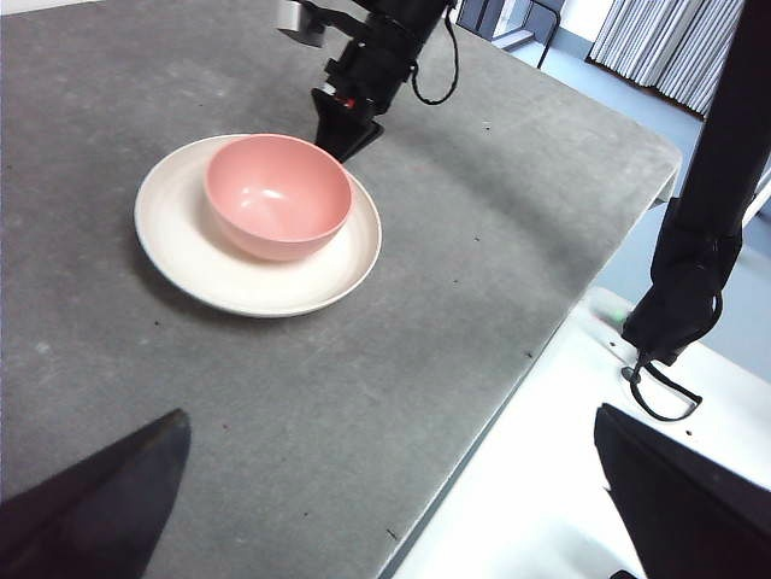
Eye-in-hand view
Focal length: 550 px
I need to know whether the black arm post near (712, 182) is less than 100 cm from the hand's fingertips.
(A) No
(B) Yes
B

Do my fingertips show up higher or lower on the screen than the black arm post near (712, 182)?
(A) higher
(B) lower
B

